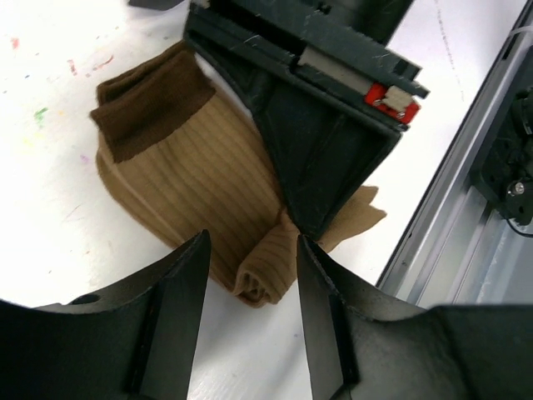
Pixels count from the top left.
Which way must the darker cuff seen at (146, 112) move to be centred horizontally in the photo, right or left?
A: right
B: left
A
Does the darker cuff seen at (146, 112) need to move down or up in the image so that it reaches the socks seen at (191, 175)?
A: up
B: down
B
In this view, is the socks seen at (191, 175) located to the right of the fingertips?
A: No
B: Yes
A
